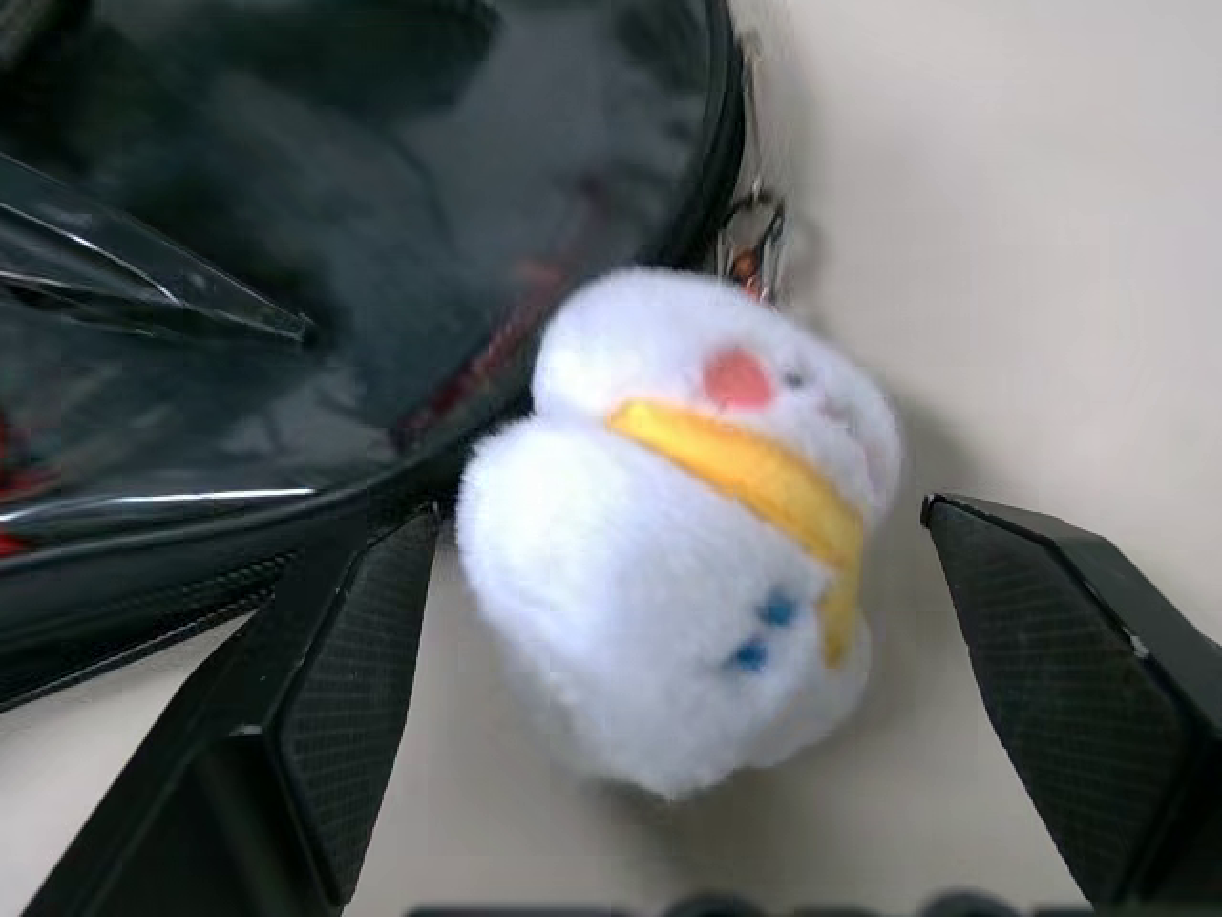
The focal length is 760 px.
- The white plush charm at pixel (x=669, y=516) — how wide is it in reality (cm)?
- 4.8 centimetres
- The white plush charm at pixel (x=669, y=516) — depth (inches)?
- 3.1 inches
